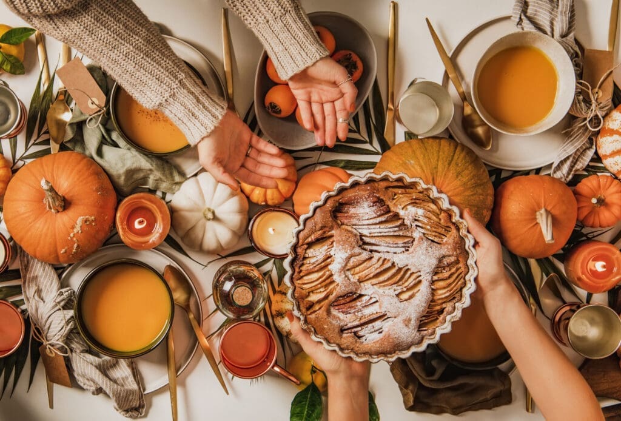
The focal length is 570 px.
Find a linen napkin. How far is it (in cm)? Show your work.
Pixel: (118, 150)
Opposite edges: (73, 108), (171, 192)
Size in the image = sqrt((171 - 73)^2 + (192 - 108)^2) = 129 px
Actual size ≈ 20.4 cm
Distance from the camera = focal length * actual size / size in the image = 570 * 20.4 / 129 = 90.1 cm
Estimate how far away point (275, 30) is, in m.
0.825
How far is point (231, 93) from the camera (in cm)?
91.6
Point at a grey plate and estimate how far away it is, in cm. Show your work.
Pixel: (179, 321)
Opposite edges: (105, 246), (184, 368)
Size in the image = sqrt((184 - 105)^2 + (368 - 246)^2) = 145 px
Actual size ≈ 23.4 cm
Distance from the camera = focal length * actual size / size in the image = 570 * 23.4 / 145 = 92.0 cm
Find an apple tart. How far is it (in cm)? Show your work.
Pixel: (380, 267)
Opposite edges: (304, 325), (456, 210)
Size in the image = sqrt((456 - 304)^2 + (325 - 210)^2) = 191 px
Actual size ≈ 25.4 cm
Distance from the camera = focal length * actual size / size in the image = 570 * 25.4 / 191 = 75.8 cm
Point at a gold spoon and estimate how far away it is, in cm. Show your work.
Pixel: (469, 111)
Opposite edges: (426, 19), (486, 148)
Size in the image = sqrt((486 - 426)^2 + (148 - 19)^2) = 142 px
Actual size ≈ 22.5 cm
Distance from the camera = focal length * actual size / size in the image = 570 * 22.5 / 142 = 90.3 cm
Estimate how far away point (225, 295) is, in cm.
91.2
